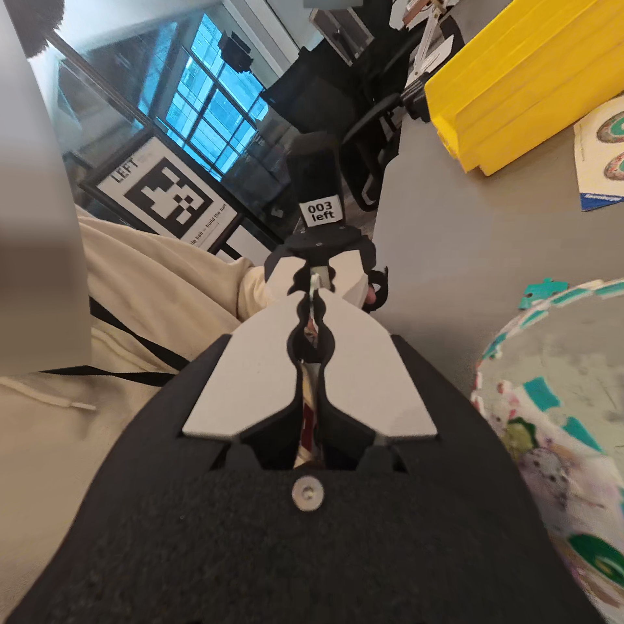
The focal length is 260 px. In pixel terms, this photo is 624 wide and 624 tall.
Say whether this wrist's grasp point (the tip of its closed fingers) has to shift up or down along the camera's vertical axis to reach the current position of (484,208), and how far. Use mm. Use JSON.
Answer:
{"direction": "up", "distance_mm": 121}

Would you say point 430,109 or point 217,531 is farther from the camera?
point 430,109

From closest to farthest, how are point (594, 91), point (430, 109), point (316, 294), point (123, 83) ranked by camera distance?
point (316, 294) < point (594, 91) < point (430, 109) < point (123, 83)

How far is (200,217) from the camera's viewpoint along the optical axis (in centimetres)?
71.9

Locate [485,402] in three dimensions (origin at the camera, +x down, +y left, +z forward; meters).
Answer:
(0.038, -0.072, 0.109)

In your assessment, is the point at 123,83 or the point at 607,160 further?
the point at 123,83

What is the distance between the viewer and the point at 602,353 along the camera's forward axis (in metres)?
0.080

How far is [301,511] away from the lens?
1.85 inches

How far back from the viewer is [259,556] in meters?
0.042

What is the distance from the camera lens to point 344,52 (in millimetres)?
1440

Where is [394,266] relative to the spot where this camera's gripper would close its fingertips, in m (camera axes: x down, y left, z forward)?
(-0.058, -0.124, 0.249)

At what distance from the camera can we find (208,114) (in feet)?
13.449

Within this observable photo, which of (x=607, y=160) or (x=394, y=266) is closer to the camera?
(x=607, y=160)

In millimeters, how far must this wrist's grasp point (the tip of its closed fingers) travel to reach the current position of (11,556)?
292

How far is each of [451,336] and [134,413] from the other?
1.110 feet

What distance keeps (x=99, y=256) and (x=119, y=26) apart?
3737 millimetres

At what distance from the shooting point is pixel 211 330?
1.211ft

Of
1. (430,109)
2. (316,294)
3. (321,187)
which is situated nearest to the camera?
(316,294)

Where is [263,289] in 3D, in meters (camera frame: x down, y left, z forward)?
(-0.038, 0.084, 0.453)

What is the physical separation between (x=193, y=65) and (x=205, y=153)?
1.115m

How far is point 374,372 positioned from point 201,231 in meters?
0.757

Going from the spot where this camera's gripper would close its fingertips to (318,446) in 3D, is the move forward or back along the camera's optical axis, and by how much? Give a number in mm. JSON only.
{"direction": "forward", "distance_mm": 174}

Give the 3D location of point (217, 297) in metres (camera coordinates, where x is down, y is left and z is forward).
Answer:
(-0.024, 0.161, 0.447)

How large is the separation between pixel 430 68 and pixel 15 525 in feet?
4.402

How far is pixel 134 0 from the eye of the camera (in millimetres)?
2643

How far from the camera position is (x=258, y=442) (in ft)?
0.220

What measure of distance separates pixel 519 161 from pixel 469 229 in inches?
4.32
